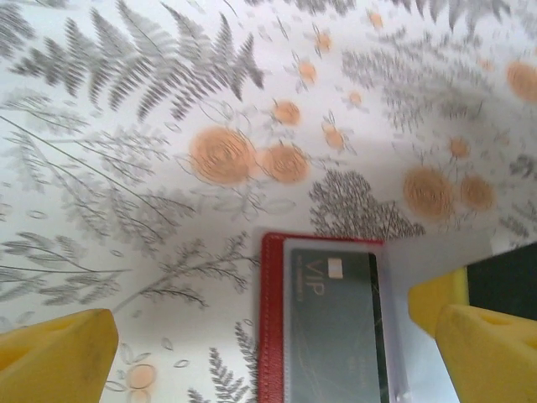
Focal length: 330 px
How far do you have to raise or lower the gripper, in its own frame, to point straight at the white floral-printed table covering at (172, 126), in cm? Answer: Up: 2.4 cm
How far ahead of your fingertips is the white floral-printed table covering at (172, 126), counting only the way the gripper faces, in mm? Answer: 139 mm
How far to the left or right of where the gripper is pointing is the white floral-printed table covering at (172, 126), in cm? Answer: Left: 6.6 cm
